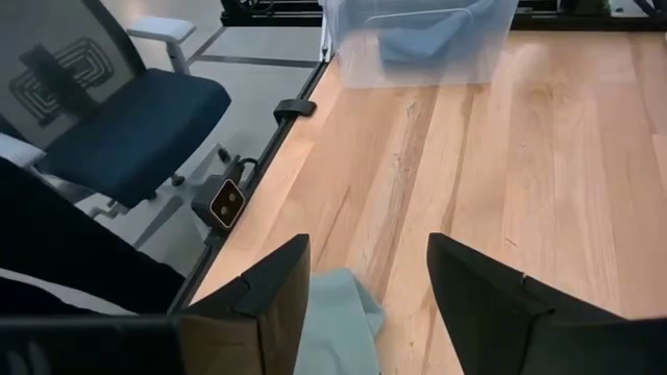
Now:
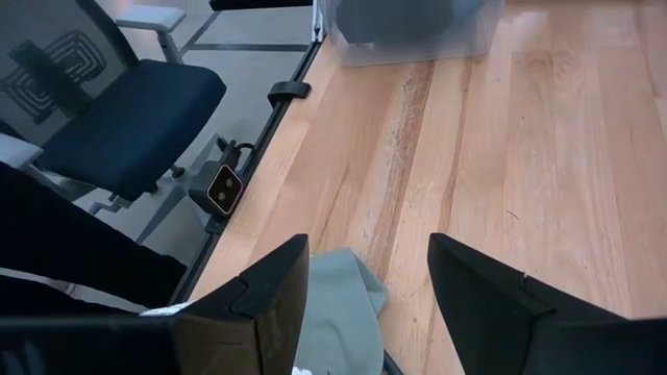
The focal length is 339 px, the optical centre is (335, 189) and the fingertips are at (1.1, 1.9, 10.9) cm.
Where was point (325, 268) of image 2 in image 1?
[324, 286]
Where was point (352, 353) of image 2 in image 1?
out of view
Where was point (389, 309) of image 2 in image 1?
[386, 332]
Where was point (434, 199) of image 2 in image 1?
[433, 223]
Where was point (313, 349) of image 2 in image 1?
[309, 370]
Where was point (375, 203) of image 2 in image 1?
[375, 225]
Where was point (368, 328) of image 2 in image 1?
[364, 351]
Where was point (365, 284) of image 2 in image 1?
[363, 306]
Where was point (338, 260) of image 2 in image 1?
[336, 280]
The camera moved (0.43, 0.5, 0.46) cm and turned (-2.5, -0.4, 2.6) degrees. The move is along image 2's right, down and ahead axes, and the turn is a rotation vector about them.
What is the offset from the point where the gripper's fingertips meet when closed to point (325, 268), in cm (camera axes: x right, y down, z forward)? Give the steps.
Same point in image 1: (324, 286)
Lens distortion: small
Corrected for the turn = (324, 286) rotated by (2.5, 0.4, -2.6) degrees = (331, 271)
Parallax in x = 331 - 325 = 6 px, too small to triangulate
Estimated depth: about 29.5 cm
Right of the camera = (x - centre x) * depth / focal length = (325 - 335) * 29.5 / 339 = -0.9 cm
Down from the camera = (y - centre y) * depth / focal length = (268 - 189) * 29.5 / 339 = 6.9 cm
From the fingertips = (right, down, depth) - fingertips = (-0.9, 6.9, 29.5) - (1.1, 1.9, 10.9) = (-2.0, 5.0, 18.6) cm
Between the fingers? no
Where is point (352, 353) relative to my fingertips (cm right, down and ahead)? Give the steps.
Same point in image 1: out of view, so can't triangulate
Estimated depth: about 25.6 cm
Right of the camera = (x - centre x) * depth / focal length = (352 - 335) * 25.6 / 339 = 1.3 cm
Down from the camera = (y - centre y) * depth / focal length = (353 - 189) * 25.6 / 339 = 12.4 cm
From the fingertips = (right, down, depth) - fingertips = (1.3, 12.4, 25.6) - (1.1, 1.9, 10.9) = (0.2, 10.5, 14.7) cm
Between the fingers? no
